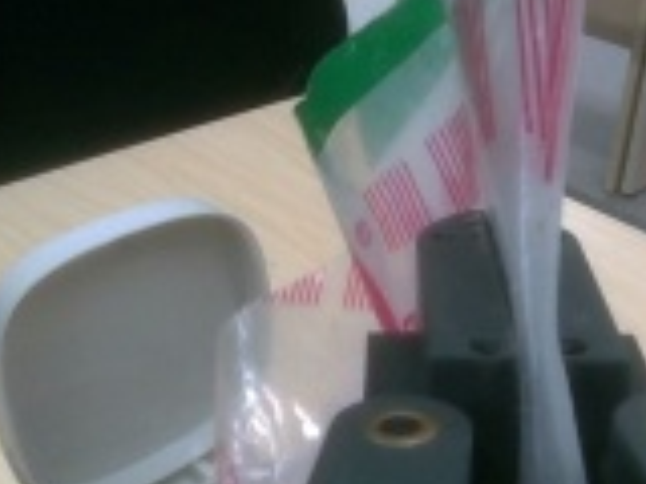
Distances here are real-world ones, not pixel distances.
Q1. Report the point-to-point distance between the spot at pixel <14, 433> and the spot at pixel <171, 62>. Tell me briefly.
A1. Somewhere around 0.822m.

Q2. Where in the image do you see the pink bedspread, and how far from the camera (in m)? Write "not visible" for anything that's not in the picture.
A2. not visible

Q3. What's the depth to the lid located at <119, 352>? Tell me briefly. Write "not visible" for anything that's not in the picture.
A3. Close to 0.225m.

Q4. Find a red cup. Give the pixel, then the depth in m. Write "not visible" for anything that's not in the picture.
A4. not visible

